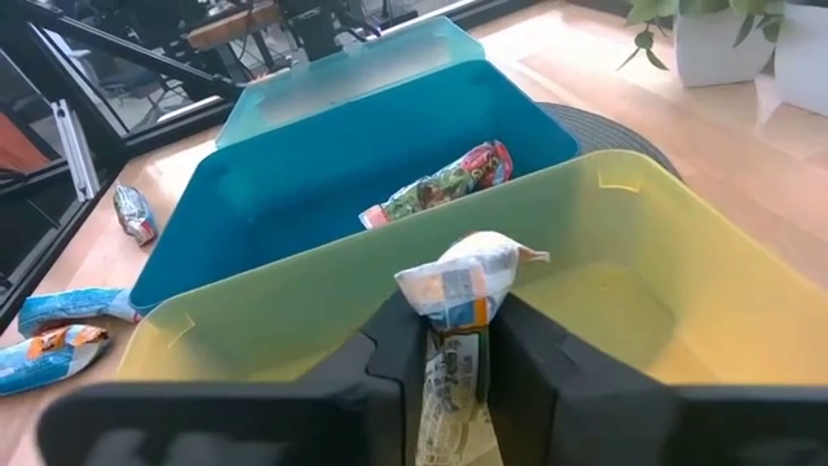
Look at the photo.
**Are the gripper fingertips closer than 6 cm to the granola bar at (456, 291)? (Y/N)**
Y.

